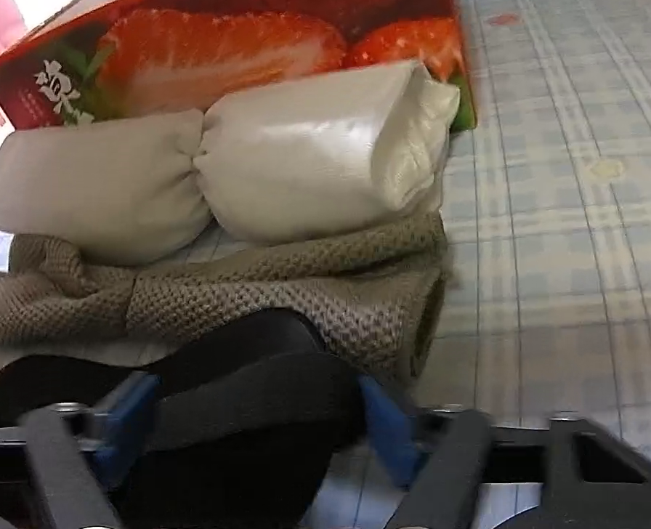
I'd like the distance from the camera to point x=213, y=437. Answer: The estimated depth of point x=213, y=437 from the camera is 12.8cm.
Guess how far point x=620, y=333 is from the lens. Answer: Point x=620, y=333 lies at roughly 17.9cm from the camera.
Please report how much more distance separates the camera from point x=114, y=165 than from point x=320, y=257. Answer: Point x=114, y=165 sits deeper in the scene than point x=320, y=257, by 5.5cm.
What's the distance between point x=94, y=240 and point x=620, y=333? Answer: The actual distance between point x=94, y=240 and point x=620, y=333 is close to 25.1cm.
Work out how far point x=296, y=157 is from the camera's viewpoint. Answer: Seen from the camera, point x=296, y=157 lies at a depth of 20.8cm.
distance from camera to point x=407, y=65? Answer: The estimated depth of point x=407, y=65 from the camera is 24.0cm.
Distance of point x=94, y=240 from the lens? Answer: The distance between the camera and point x=94, y=240 comes out to 26.9cm.
